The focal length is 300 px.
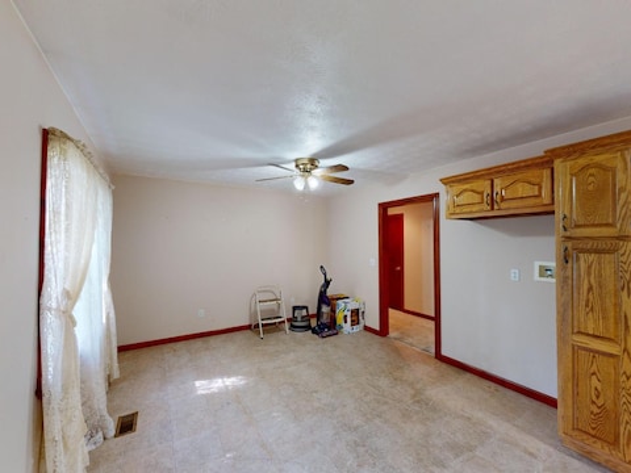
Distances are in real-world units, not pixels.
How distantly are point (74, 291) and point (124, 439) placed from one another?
48.7 inches

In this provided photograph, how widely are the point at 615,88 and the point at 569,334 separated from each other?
60.6 inches

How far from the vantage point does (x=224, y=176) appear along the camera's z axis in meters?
4.02

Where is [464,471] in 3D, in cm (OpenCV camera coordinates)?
(94, 147, 191)

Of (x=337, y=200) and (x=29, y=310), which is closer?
(x=29, y=310)

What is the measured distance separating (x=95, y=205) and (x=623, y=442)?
3.82m

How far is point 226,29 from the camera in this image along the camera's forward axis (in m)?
1.27

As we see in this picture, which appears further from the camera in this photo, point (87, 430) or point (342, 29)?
point (87, 430)

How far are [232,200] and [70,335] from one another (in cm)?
326

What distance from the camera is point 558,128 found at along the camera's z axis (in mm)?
2375

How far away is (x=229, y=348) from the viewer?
4.03 m

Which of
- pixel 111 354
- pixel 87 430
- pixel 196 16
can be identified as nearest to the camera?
pixel 196 16

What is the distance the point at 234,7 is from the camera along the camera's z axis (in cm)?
115

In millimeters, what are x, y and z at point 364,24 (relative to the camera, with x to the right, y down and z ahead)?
(200, -859, 1234)

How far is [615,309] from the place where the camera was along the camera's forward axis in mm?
1851

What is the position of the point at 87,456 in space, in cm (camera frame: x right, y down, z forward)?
(-135, 131, 181)

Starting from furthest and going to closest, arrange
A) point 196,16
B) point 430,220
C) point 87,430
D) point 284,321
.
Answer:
1. point 430,220
2. point 284,321
3. point 87,430
4. point 196,16

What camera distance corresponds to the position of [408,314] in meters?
5.96

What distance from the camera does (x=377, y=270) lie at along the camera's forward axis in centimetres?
459

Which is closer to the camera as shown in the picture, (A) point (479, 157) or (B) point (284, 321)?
(A) point (479, 157)

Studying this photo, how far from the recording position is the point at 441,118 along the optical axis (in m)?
2.20

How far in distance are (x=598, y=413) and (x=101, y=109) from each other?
12.3 feet

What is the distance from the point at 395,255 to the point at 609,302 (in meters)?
4.46
